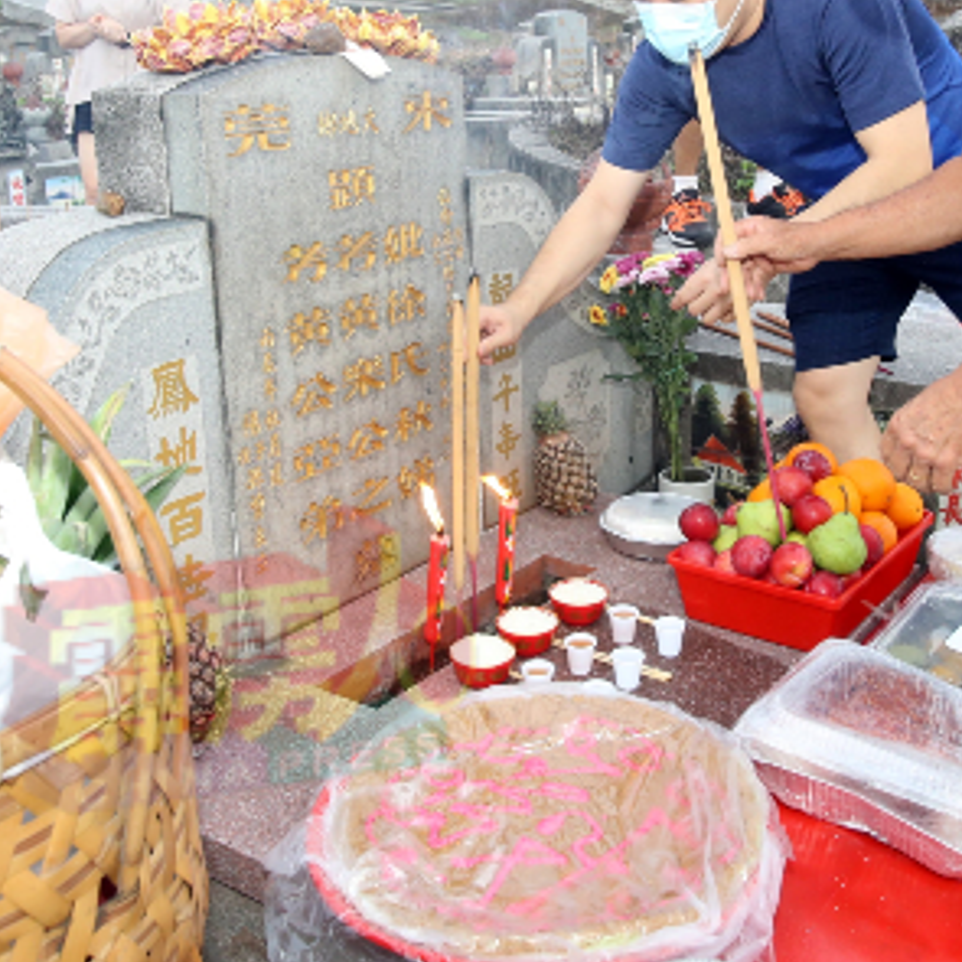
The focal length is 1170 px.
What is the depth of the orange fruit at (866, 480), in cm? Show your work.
Edges: (853, 459), (886, 510)
Real size ≈ 17.6 cm
Size in pixels = √((886 − 853)² + (510 − 459)²) = 61 px
Distance = focal length × real size / size in pixels = 1170 × 17.6 / 61 = 337.6 cm
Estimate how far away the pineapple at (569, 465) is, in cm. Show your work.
Edges: (557, 401), (561, 515)
Real size ≈ 39.4 cm
Size in pixels = √((561 − 557)² + (515 − 401)²) = 114 px
Distance = focal length × real size / size in pixels = 1170 × 39.4 / 114 = 404.4 cm
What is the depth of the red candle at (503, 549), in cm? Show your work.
Edges: (490, 474), (505, 608)
Real size ≈ 38.3 cm
Size in pixels = √((505 − 490)² + (608 − 474)²) = 135 px
Distance = focal length × real size / size in pixels = 1170 × 38.3 / 135 = 331.9 cm
